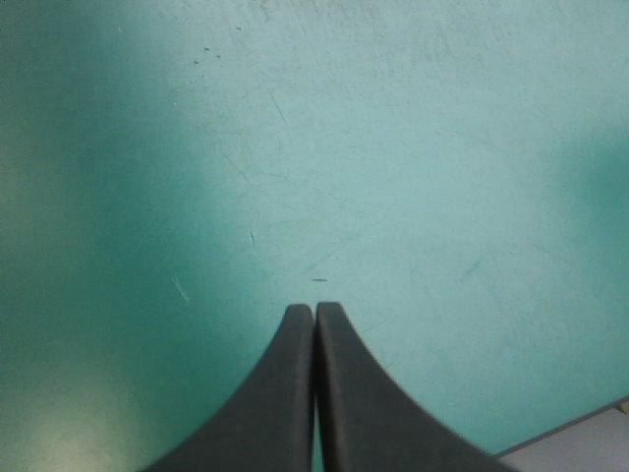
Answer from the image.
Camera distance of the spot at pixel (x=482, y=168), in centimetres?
34.4 centimetres

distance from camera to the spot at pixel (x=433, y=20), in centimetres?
37.9 centimetres

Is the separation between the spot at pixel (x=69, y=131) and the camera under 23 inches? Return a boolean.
True

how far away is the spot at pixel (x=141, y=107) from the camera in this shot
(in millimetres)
342 millimetres

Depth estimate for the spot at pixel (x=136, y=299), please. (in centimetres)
30.3 centimetres

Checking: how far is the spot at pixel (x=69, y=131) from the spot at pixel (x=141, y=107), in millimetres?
50 millimetres

